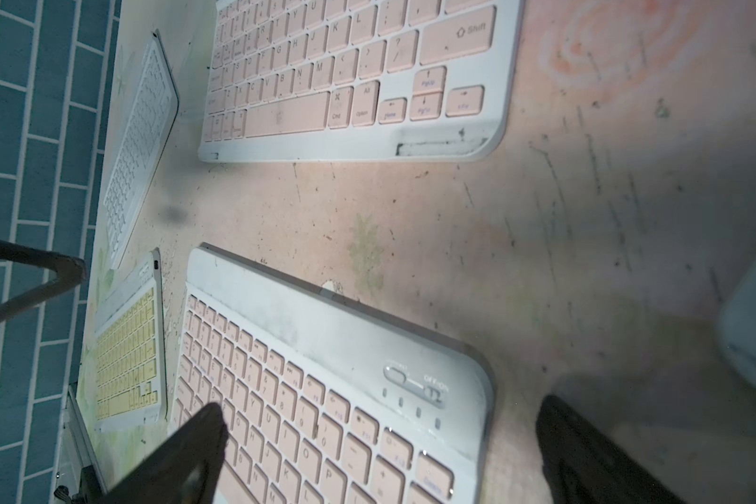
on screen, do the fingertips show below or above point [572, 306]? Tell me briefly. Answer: The fingertips appear below point [572, 306] in the image.
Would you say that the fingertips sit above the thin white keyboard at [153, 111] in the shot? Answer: No.
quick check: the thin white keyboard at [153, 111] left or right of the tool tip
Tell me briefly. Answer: Hmm, left.
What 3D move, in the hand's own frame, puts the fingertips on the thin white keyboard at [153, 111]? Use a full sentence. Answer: Shift 0.251 m to the left, 0.040 m up and 0.312 m forward.
